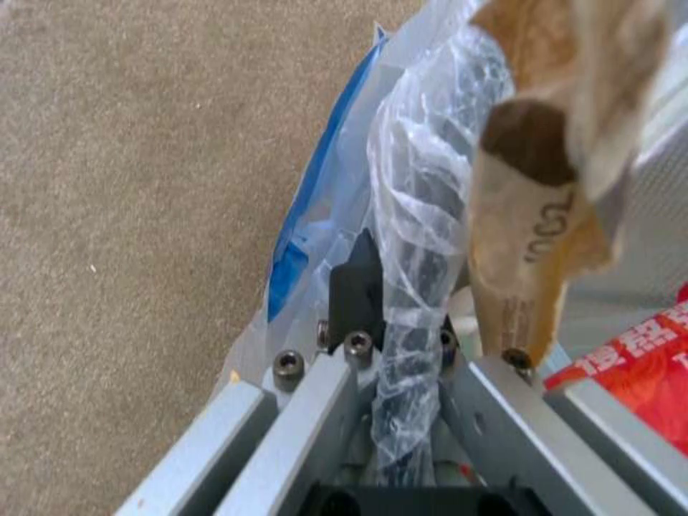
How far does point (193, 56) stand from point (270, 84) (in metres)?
0.081

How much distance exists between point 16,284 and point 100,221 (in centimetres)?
7.5

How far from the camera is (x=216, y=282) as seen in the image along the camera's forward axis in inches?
14.22

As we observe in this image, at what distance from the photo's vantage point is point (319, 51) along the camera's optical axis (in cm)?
42.4

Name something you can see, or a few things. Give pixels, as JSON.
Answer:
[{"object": "bag", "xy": [416, 216]}, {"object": "brown paper scrap", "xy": [537, 216]}]

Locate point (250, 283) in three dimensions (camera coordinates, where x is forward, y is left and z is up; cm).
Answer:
(37.4, 10.0, -1.7)

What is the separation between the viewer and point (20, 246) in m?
0.301

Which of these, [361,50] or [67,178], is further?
[361,50]

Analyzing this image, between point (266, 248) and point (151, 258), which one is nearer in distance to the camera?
point (151, 258)

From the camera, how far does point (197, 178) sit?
0.359m

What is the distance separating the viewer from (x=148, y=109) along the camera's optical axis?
1.131 feet

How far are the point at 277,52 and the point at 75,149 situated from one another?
21.7cm

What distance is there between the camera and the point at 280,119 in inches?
15.68

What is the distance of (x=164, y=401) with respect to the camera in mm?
335

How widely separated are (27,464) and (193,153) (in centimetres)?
25.0

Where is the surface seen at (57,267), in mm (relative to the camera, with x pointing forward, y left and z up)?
(310, 257, -4)

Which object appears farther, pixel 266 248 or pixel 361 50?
pixel 361 50

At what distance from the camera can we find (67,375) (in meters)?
0.307
